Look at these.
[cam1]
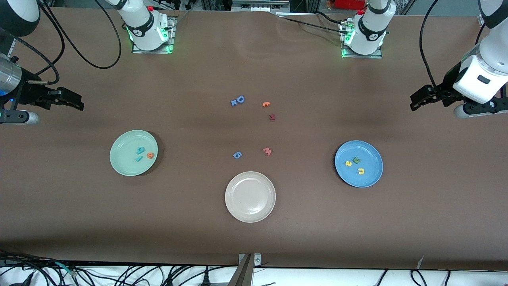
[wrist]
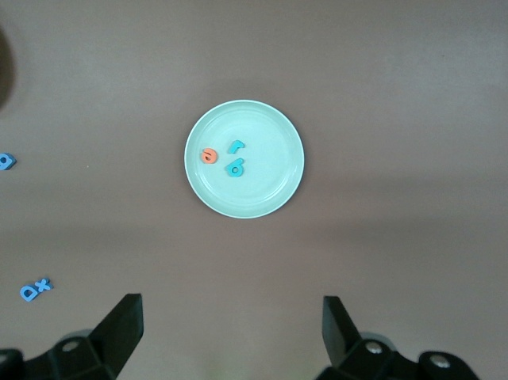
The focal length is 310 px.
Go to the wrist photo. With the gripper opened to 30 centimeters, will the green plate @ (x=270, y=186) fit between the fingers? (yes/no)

yes

